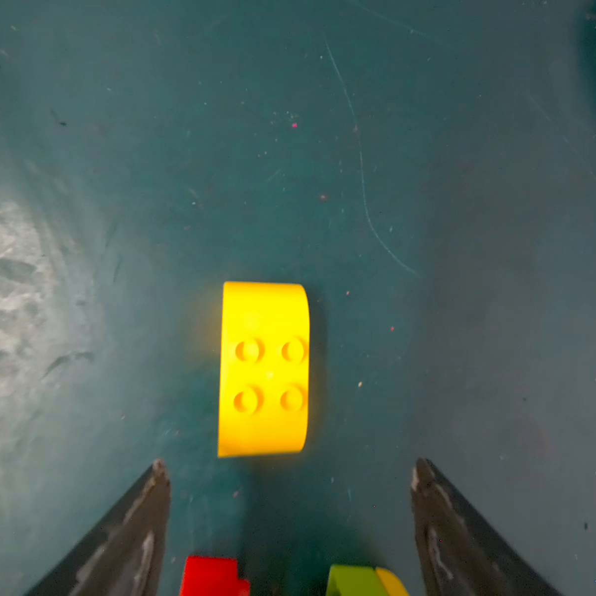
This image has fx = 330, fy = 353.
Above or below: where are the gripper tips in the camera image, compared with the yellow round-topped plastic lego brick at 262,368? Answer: below
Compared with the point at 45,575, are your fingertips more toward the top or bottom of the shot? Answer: top
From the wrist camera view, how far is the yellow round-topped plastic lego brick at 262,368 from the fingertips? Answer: 3.5 centimeters
